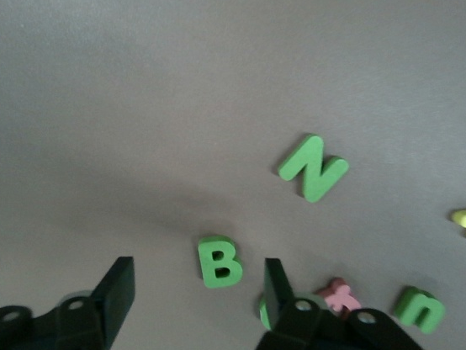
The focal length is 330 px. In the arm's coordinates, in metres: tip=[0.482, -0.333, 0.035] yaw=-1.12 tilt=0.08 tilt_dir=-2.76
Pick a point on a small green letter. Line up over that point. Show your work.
Small green letter: pixel (220, 264)
Spot straight below the gripper: (202, 252)
Offset right in the image ≈ 0.010 m
Offset up in the image ≈ -0.008 m
Image right, in the arm's axes = (cos(yaw), sin(yaw)) = (cos(-1.12), sin(-1.12)) = (0.436, -0.900)
Image up, in the arm's axes = (-sin(yaw), cos(yaw)) = (0.900, 0.436)
Move = offset right · image right + offset up · image up = 0.010 · (0.436, -0.900) + (-0.008) · (0.900, 0.436) = (-0.003, -0.012) m
Goal = tip + move = (0.482, -0.333) + (-0.003, -0.012) = (0.479, -0.345) m
Distance to move = √((-0.003)² + (-0.012)²) = 0.012 m
Lined up before moving (within 0.02 m)? 0.012 < 0.02, so yes
